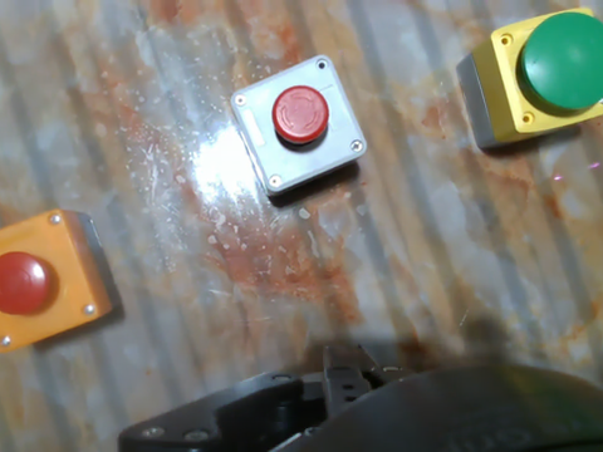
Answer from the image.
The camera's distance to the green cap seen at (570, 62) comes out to 35.2cm.
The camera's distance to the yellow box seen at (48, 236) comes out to 37.9cm.
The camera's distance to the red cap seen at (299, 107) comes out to 34.5cm.
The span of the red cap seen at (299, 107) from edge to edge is 3.4cm.
